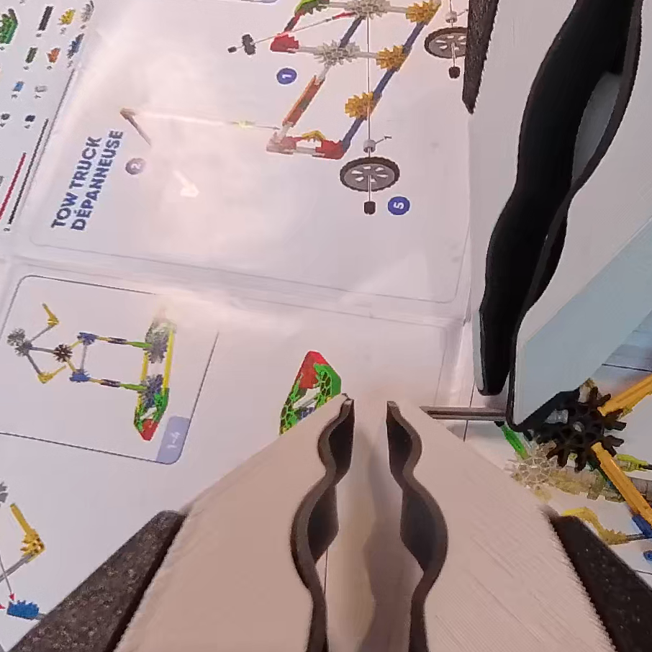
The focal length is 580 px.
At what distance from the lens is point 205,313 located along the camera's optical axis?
7.24 inches

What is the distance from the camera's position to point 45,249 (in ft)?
0.68

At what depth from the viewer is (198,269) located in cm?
19.2

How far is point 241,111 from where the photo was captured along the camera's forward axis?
221mm

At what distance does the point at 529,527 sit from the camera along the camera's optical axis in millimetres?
87

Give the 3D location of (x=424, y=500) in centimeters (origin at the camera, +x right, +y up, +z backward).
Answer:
(1.8, -3.1, -9.6)

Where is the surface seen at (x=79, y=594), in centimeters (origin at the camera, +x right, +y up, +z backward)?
(-3.4, -3.8, -7.8)

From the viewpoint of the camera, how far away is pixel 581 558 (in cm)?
7.9

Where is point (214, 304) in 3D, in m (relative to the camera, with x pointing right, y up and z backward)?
(-0.032, 0.004, -0.185)

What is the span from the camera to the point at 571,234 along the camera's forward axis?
0.12m

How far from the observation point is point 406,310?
0.569ft

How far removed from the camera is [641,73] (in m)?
0.10
